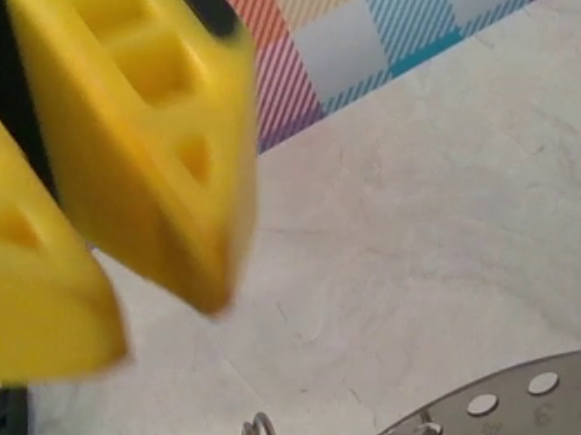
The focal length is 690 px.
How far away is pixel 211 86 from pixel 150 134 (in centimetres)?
1.3

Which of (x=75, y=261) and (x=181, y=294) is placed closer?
(x=75, y=261)

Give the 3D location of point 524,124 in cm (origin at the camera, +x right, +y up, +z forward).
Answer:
(19.0, 7.5, 56.8)

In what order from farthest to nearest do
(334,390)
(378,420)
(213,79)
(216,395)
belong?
1. (216,395)
2. (334,390)
3. (378,420)
4. (213,79)

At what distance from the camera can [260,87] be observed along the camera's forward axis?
29.14 inches

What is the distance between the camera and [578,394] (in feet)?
0.405

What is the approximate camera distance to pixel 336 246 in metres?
0.543

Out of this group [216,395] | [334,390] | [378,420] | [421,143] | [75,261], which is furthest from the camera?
[421,143]

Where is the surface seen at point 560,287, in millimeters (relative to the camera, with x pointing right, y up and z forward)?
(166, -44, 422)

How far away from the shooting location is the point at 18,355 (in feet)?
0.259

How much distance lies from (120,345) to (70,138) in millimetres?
43

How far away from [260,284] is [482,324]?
0.187m

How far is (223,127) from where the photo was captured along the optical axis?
91 millimetres

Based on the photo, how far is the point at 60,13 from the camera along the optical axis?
9.5cm

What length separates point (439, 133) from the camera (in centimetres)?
60.6

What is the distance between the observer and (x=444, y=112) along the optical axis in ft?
2.072

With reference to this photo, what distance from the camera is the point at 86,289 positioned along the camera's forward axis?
2.91 inches

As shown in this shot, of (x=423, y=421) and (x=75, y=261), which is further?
(x=423, y=421)

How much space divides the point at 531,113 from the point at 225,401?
0.341 m

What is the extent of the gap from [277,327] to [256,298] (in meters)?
0.043

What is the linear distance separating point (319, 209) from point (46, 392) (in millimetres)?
274

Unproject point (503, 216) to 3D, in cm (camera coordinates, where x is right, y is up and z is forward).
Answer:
(15.1, 0.0, 49.1)

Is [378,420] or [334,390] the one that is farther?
[334,390]
